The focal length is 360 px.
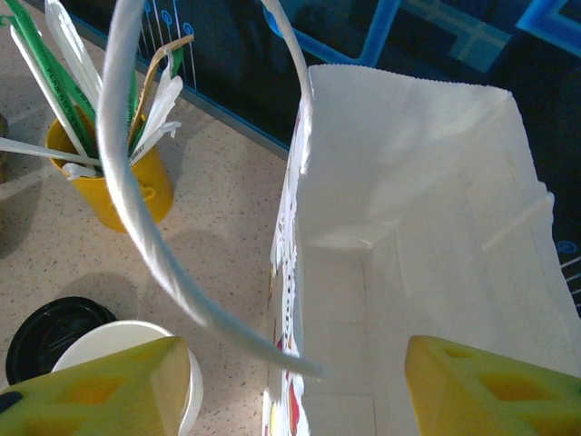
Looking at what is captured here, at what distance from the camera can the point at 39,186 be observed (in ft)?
1.380

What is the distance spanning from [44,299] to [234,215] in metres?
0.218

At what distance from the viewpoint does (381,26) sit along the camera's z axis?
0.307 meters

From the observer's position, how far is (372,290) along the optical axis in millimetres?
386

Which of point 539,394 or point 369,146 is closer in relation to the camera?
point 539,394

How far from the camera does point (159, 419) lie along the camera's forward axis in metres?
0.074

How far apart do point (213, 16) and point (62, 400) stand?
1.442 ft

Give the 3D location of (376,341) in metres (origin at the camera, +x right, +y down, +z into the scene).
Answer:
(0.090, 0.128, 0.376)

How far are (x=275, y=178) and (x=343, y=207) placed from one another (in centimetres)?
16.1

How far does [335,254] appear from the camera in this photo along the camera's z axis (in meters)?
0.424

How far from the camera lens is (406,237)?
31.2 cm

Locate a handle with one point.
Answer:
(116, 110)

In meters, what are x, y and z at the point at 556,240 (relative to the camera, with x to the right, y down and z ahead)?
(0.274, 0.019, 0.363)

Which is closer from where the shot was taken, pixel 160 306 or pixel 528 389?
pixel 528 389

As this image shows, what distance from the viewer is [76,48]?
0.305 m

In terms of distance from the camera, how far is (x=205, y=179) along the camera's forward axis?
1.482 ft

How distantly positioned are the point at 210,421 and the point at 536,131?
391mm

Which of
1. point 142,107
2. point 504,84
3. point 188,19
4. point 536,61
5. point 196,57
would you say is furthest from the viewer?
point 196,57
